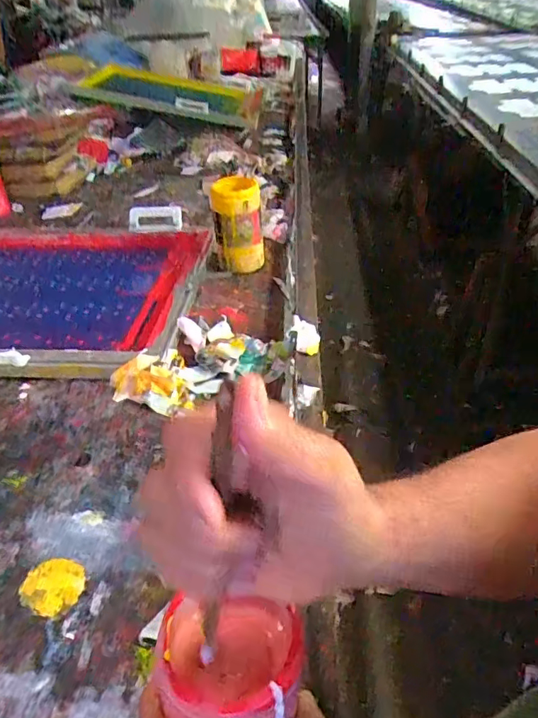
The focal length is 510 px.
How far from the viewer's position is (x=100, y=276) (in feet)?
3.595

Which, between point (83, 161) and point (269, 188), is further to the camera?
point (83, 161)

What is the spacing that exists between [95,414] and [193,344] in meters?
0.200

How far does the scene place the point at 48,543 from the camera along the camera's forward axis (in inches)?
21.83

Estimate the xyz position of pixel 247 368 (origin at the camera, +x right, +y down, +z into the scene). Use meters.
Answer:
(-0.034, 0.016, 0.791)

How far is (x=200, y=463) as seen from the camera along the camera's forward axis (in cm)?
20.6

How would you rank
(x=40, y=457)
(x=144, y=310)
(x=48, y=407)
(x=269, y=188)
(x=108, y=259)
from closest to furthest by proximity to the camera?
(x=40, y=457)
(x=48, y=407)
(x=144, y=310)
(x=108, y=259)
(x=269, y=188)

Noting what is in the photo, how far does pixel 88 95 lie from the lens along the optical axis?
2386 mm

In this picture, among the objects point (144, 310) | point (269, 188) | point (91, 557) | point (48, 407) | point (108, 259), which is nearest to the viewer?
point (91, 557)

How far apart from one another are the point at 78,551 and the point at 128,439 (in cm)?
17.2

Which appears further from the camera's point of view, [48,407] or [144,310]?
[144,310]

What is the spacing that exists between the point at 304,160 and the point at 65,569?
1.629m

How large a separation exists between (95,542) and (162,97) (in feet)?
7.532

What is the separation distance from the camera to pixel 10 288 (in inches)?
42.13

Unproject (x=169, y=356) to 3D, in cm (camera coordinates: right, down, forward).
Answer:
(-15.5, -0.3, 79.5)

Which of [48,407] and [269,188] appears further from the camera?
[269,188]

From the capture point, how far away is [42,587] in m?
0.516

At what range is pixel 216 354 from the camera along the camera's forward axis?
779mm

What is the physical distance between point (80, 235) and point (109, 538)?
85.8 centimetres

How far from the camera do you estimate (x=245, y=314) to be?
95.9cm

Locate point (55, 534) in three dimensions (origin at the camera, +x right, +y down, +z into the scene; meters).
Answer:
(-0.239, 0.196, 0.565)

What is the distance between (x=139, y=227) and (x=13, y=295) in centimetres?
34.5

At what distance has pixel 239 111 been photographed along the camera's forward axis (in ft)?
7.322
